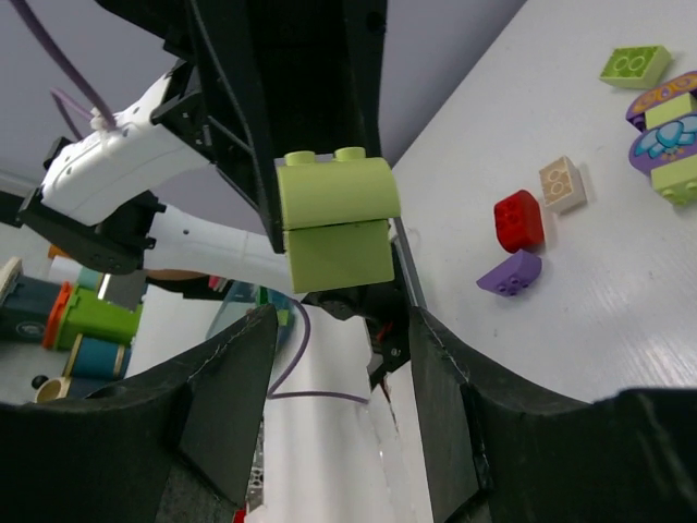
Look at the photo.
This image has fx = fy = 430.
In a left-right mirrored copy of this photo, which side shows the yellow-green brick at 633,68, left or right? left
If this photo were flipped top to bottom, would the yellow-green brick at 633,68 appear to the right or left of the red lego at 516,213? right
